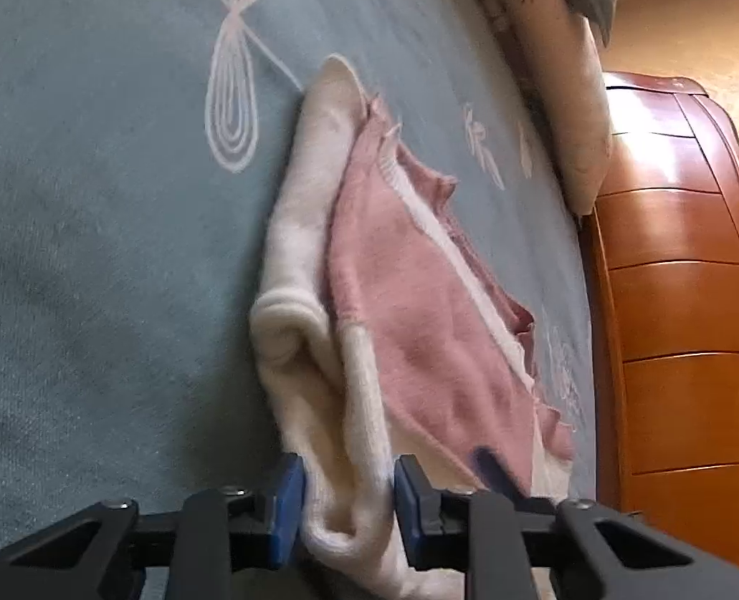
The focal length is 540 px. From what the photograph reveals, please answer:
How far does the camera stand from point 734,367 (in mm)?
924

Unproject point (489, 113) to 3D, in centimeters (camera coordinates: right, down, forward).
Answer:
(14.5, -22.5, 60.0)

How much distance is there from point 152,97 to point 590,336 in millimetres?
1092

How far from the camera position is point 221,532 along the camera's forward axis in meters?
0.081

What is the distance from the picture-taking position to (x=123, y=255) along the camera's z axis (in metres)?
0.119

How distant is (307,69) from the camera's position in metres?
0.220

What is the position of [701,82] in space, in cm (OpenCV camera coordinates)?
(123.6, -82.4, 156.7)

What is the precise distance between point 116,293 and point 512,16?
915 millimetres

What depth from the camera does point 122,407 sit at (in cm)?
11.1

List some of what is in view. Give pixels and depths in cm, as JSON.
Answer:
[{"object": "glossy wooden headboard", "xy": [717, 316], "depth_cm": 100.2}, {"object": "teal bedspread", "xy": [1, 215], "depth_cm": 9.0}]

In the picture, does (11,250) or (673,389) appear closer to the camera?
(11,250)

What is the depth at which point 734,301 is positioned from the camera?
1.010 metres

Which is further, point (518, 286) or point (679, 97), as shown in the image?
point (679, 97)

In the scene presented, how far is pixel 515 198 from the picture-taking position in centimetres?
60.9

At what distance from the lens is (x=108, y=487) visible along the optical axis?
102 millimetres

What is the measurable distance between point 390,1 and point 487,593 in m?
0.395

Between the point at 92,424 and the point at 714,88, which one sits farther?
the point at 714,88

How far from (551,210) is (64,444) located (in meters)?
0.906
